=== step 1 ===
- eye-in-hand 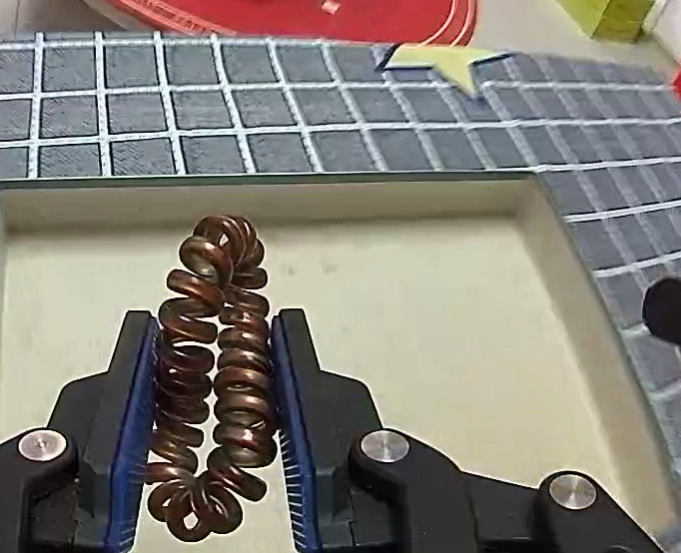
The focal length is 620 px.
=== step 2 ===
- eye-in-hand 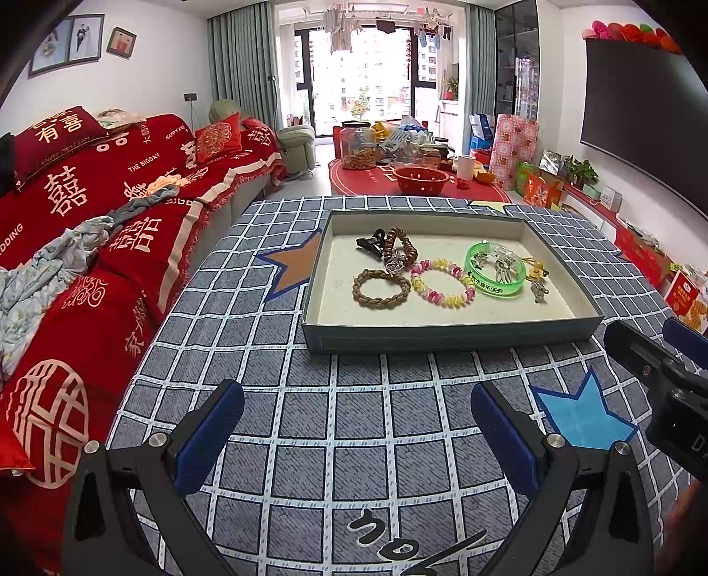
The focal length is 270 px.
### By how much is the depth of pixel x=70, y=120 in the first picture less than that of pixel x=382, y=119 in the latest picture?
3507mm

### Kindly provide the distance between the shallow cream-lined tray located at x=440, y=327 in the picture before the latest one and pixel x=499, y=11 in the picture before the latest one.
~1638mm

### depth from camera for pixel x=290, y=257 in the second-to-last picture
~302mm

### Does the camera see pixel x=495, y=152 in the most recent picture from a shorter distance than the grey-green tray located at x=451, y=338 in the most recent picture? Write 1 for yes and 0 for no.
0

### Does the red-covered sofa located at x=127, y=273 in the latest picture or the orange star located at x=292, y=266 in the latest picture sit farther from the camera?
the red-covered sofa

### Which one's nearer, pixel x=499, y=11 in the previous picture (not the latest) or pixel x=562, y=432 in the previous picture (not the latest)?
pixel x=562, y=432 in the previous picture (not the latest)

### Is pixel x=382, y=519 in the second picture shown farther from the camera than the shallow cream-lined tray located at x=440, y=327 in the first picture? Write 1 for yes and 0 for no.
0

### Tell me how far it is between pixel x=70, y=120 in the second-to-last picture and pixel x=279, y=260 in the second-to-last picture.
~146mm

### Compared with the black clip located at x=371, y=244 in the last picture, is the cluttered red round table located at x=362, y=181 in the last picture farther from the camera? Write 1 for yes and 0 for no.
1

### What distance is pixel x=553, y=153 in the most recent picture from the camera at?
~1829mm

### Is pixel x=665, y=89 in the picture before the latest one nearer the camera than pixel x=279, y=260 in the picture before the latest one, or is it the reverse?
pixel x=279, y=260 in the picture before the latest one

